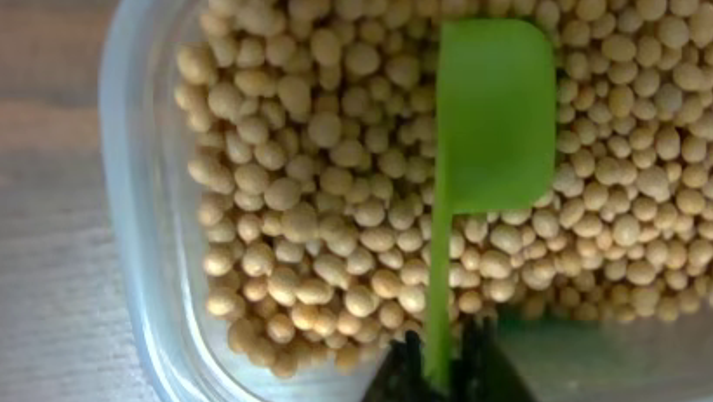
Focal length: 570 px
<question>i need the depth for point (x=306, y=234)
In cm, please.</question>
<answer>About 12.0 cm.</answer>
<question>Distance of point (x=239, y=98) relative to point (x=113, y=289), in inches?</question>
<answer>It comes to 3.8 in.</answer>
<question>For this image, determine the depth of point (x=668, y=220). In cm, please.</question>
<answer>Looks like 13.4 cm.</answer>
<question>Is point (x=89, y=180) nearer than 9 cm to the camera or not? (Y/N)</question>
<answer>N</answer>
